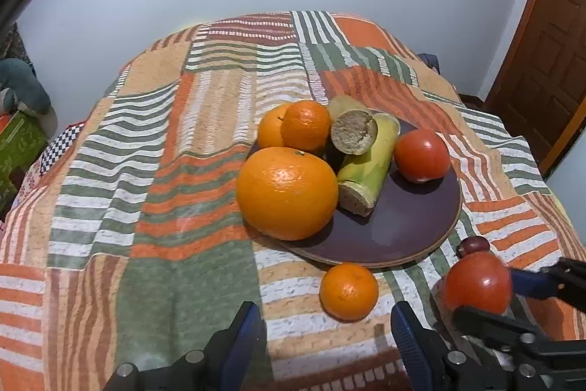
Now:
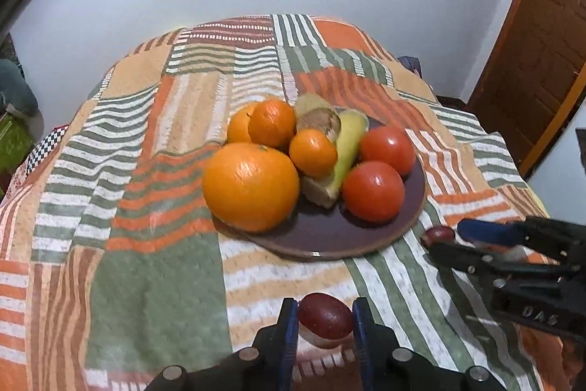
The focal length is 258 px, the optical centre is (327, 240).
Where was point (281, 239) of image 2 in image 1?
[317, 249]
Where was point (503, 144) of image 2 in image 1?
[527, 149]
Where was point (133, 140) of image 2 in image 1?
[154, 139]
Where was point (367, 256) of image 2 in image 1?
[406, 267]
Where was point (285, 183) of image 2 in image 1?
[324, 191]
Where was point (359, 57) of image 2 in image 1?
[383, 55]
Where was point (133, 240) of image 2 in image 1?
[159, 247]
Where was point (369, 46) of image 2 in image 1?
[391, 44]
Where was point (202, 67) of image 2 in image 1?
[223, 64]
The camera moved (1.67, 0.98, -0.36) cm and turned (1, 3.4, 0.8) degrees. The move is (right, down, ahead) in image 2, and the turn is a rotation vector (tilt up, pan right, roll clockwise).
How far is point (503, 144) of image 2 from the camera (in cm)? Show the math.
Match in image 1: (527, 149)
Lens distortion: too large to triangulate
Depth ≈ 33.5 cm
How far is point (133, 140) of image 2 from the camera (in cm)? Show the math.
Match in image 1: (154, 139)
Lens distortion: too large to triangulate
Depth ≈ 23.2 cm
